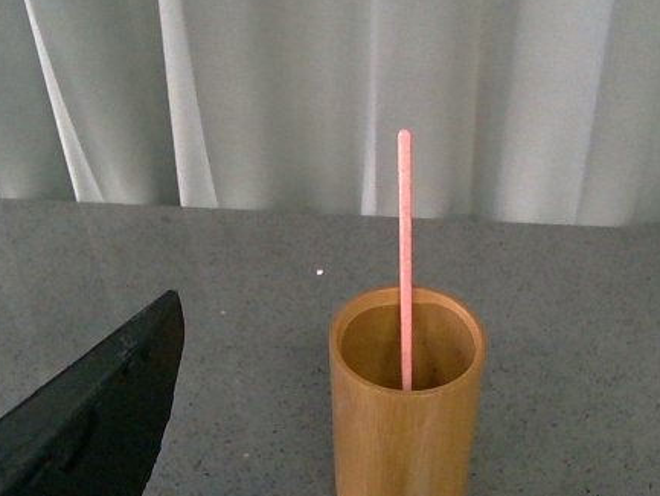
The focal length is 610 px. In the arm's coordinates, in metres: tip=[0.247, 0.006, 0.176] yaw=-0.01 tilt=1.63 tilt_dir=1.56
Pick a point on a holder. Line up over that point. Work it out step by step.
Holder: at (404, 441)
Where the gripper would land: below the image
Gap right in the image ≈ 0.004 m
Gap up in the image ≈ 0.128 m
Image right, in the arm's axes = (cos(yaw), sin(yaw)) = (cos(-0.01), sin(-0.01)) = (1.000, -0.010)
Image up, in the arm's axes = (-sin(yaw), cos(yaw)) = (0.010, 1.000)
Move = gap right × image right + gap up × image up = 0.004 × (1.000, -0.010) + 0.128 × (0.010, 1.000) = (0.005, 0.128) m
Goal = tip + move = (0.247, 0.006) + (0.005, 0.128) = (0.252, 0.134) m
Distance to move = √(0.005² + 0.128²) = 0.128 m
Lined up before the move (within 0.02 m)? 0.128 ≥ 0.02, so no
